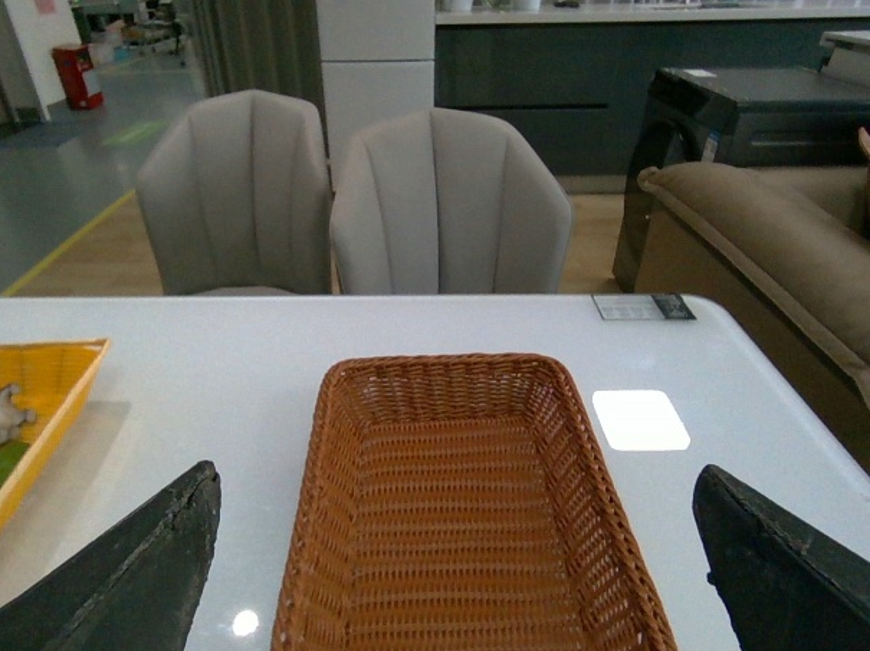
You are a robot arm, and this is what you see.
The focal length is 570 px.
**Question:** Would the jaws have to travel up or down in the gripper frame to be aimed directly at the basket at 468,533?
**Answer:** Move the gripper down.

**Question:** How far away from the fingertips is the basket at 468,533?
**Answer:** 40.1 centimetres from the fingertips.

